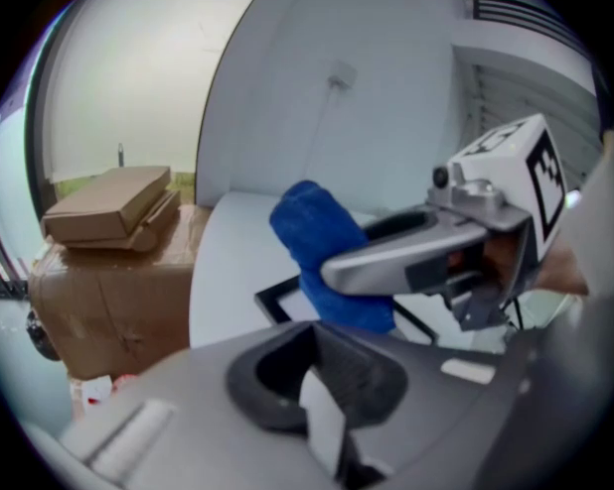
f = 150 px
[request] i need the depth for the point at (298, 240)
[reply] approximately 9.9 cm
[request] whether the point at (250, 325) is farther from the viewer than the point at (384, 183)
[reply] nope
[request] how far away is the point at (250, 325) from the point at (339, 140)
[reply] approximately 62.2 cm
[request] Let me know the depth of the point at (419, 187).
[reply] approximately 90.6 cm
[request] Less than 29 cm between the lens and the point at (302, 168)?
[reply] nope
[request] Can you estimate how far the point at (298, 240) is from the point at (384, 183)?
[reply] approximately 82.7 cm
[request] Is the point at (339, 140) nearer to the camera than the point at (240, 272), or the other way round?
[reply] the point at (240, 272)
